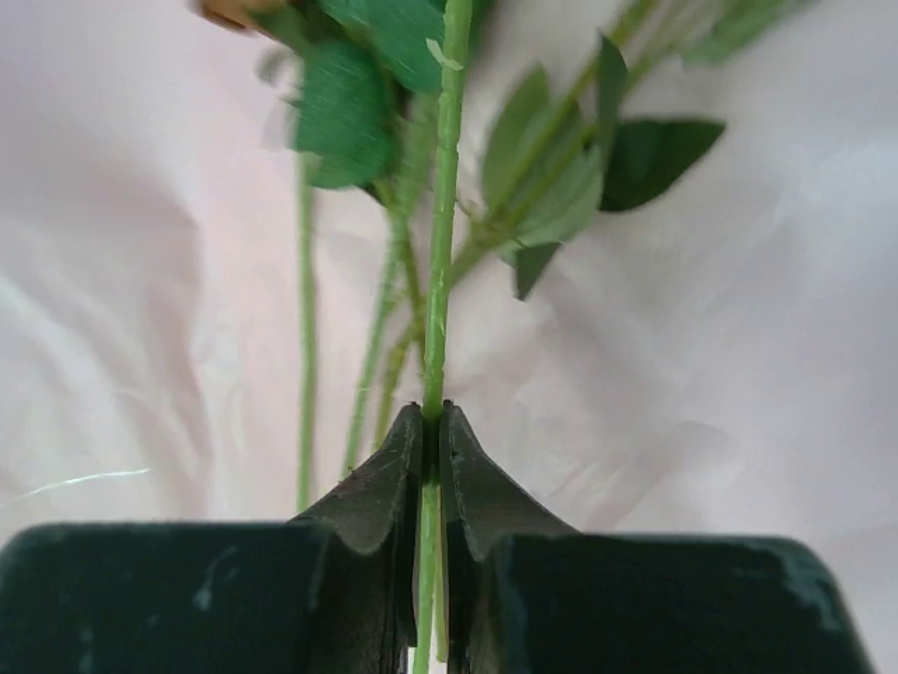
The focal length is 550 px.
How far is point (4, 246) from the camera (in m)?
0.26
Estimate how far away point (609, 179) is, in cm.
17.1
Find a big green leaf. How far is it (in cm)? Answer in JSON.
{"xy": [344, 101], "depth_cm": 18.2}
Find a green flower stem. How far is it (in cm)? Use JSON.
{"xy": [306, 266], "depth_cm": 26.0}
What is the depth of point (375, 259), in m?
0.24
